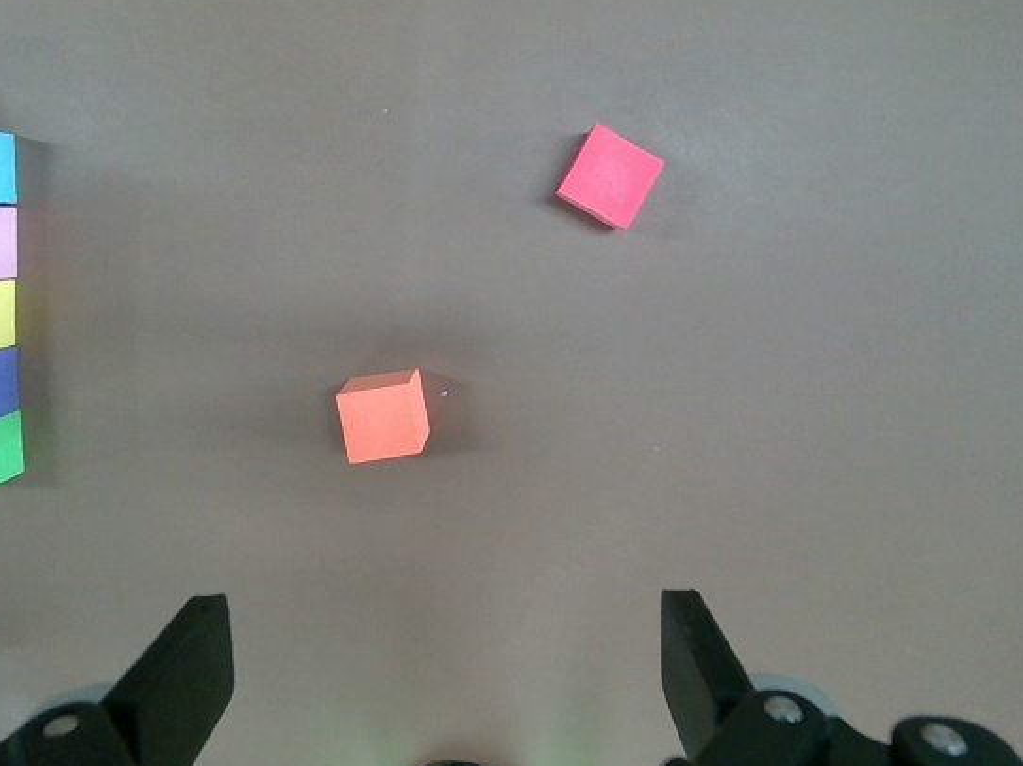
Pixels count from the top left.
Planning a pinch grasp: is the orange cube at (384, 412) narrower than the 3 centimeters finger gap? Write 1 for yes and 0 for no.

0

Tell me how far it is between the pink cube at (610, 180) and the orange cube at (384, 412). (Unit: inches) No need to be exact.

10 inches

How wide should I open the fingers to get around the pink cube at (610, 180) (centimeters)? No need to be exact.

6 centimeters

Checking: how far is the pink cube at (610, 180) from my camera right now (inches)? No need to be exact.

22 inches

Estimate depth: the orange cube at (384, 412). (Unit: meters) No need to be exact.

0.59 meters

